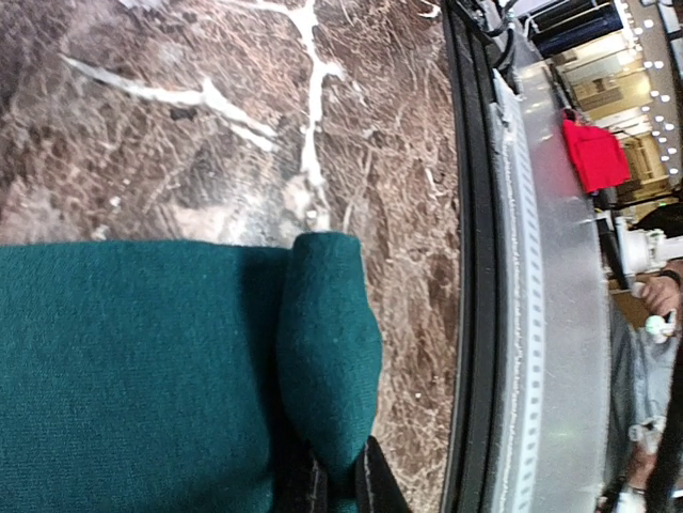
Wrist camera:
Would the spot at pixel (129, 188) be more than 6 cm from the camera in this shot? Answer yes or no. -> Yes.
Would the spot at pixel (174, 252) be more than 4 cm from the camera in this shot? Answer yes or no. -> Yes.
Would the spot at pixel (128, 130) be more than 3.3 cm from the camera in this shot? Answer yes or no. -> Yes.
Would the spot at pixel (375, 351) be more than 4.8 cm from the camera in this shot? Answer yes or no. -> Yes.
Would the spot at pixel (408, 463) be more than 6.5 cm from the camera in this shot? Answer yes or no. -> Yes.
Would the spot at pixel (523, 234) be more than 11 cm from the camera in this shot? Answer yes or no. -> Yes.
